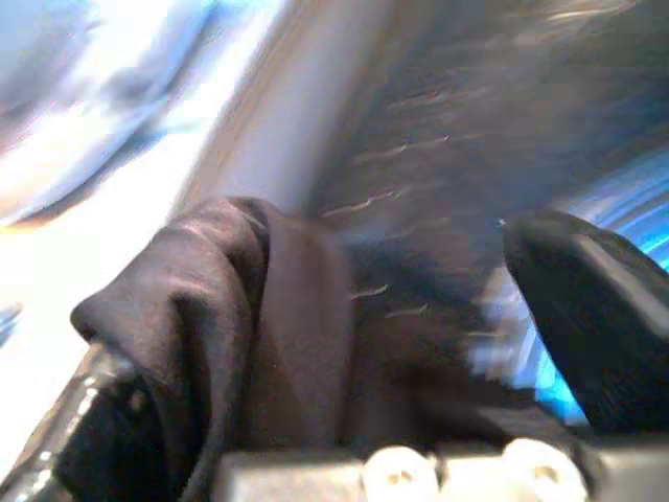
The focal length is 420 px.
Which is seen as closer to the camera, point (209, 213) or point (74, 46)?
point (209, 213)

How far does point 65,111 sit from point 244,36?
103mm

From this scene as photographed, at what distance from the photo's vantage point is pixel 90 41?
8.37 inches

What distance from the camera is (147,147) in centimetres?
20.9

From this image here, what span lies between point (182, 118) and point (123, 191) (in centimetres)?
5.0

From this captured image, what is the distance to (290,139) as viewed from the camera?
218mm

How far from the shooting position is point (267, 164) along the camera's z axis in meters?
0.22

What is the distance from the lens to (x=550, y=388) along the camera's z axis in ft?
0.43

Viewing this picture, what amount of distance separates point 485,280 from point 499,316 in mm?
15

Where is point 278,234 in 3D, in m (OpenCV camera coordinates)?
(-0.013, -0.003, 0.098)

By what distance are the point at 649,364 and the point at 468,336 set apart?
10.4 cm

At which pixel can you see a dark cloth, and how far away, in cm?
(209, 314), 6.5 cm

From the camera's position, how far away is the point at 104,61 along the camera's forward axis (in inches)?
8.36

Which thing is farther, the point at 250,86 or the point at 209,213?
the point at 250,86

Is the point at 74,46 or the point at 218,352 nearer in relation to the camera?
the point at 218,352

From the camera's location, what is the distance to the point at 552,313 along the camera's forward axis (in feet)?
0.28

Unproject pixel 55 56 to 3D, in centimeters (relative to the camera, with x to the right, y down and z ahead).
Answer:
(-14.3, -9.7, 21.6)

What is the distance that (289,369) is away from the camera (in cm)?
8.6
